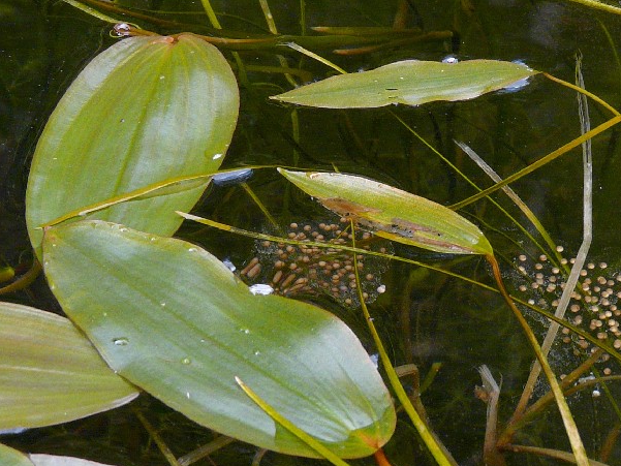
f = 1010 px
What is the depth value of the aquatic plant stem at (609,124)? 10 inches
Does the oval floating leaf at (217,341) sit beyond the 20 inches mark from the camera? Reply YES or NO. NO
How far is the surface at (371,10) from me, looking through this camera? 12 inches
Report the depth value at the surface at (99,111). 10 inches
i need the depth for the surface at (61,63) 11 inches
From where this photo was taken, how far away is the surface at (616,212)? 10 inches
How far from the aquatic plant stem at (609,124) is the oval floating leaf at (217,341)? 5 inches
